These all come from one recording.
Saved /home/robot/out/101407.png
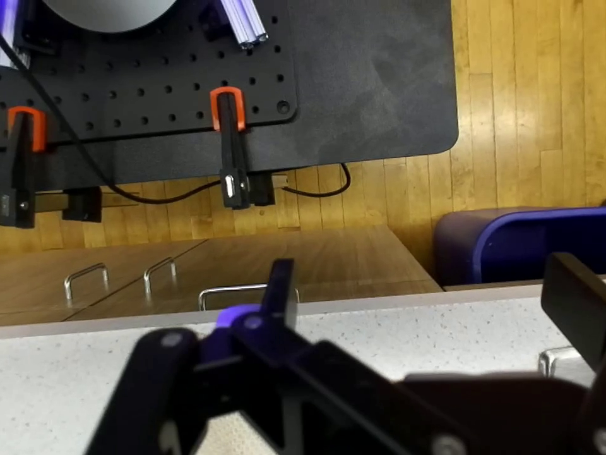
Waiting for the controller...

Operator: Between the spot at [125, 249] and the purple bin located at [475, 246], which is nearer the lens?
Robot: purple bin located at [475, 246]
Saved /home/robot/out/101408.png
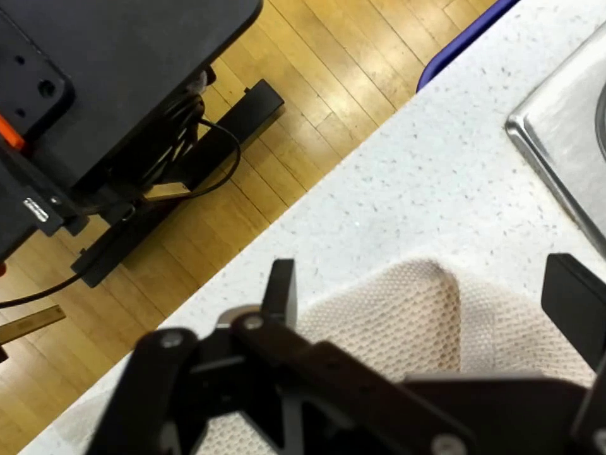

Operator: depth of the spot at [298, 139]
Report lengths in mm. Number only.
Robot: 1122
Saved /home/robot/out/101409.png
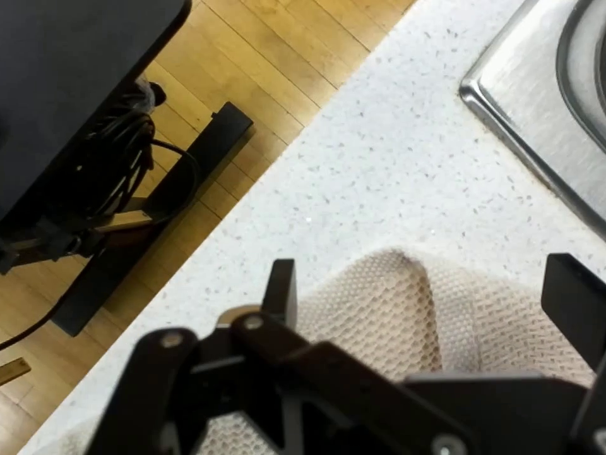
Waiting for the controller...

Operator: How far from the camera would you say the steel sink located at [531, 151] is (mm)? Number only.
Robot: 227
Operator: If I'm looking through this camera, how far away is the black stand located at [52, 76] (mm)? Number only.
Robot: 312
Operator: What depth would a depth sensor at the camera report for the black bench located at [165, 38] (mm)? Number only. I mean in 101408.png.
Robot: 335
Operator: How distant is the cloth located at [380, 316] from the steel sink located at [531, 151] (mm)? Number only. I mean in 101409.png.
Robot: 113
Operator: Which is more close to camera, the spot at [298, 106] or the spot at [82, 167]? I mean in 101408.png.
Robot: spot at [82, 167]
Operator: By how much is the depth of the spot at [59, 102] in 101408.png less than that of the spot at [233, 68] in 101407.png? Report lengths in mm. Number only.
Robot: 86
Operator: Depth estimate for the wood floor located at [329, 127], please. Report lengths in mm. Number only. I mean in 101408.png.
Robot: 1115
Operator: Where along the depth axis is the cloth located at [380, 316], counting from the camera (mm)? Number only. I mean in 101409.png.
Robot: 230
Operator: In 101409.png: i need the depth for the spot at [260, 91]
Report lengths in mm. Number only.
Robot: 1099
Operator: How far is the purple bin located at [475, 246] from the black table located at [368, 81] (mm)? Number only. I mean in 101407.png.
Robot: 447
